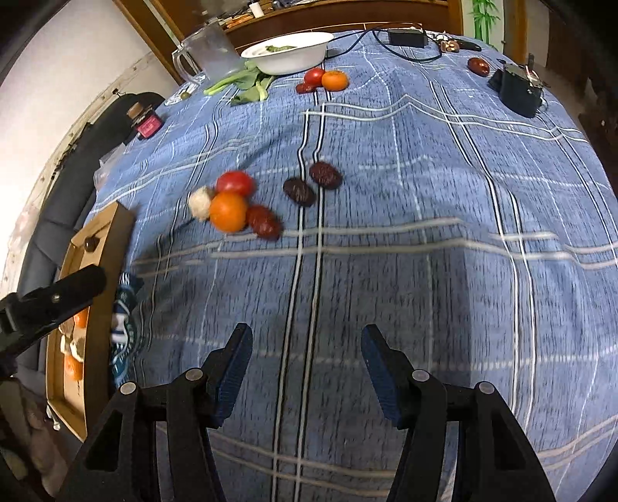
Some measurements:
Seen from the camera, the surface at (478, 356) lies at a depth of 10.2 cm.
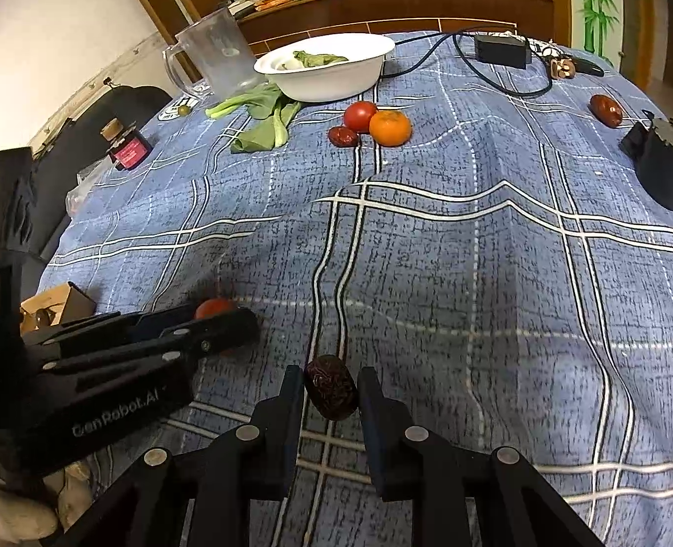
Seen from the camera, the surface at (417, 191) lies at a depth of 18.2 cm.
